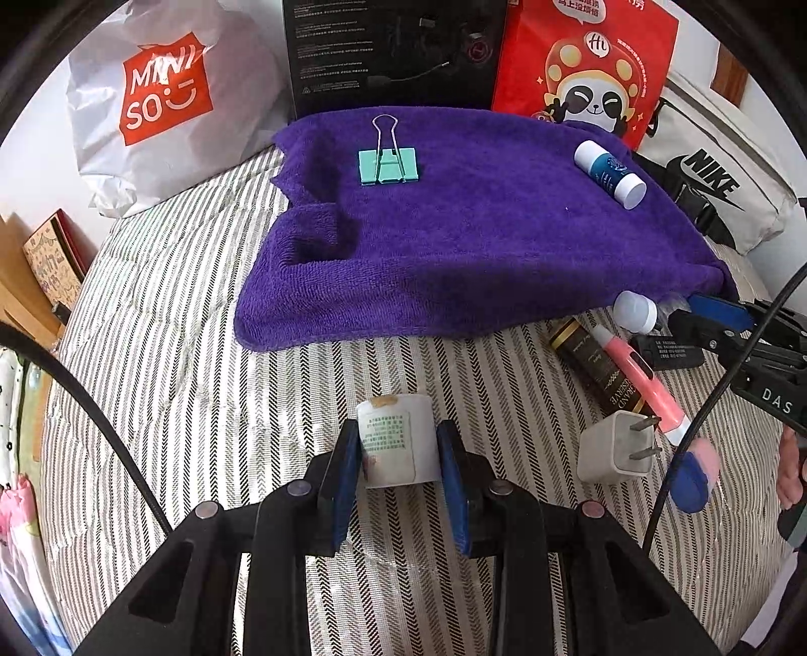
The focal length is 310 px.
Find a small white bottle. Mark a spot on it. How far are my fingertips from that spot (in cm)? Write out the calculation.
Where the fingertips would meet: at (397, 430), depth: about 13.1 cm
Small white bottle: at (396, 441), depth: about 9.8 cm
Forward = object depth - fingertip depth = 9.8 - 13.1 = -3.3 cm
Right of the fingertips: about 0.0 cm
Down from the fingertips: about -0.5 cm
Straight-line distance = sqrt(forward^2 + right^2 + down^2) = sqrt((-3.3)^2 + 0.0^2 + (-0.5)^2) = 3.3 cm
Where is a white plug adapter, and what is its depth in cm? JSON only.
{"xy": [613, 446], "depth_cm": 9.7}
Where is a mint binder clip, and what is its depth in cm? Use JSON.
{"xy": [389, 164], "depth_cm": 19.2}
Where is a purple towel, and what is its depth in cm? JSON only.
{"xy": [453, 241], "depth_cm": 17.1}
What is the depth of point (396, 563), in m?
0.099
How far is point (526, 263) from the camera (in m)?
0.122
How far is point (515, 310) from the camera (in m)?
0.137
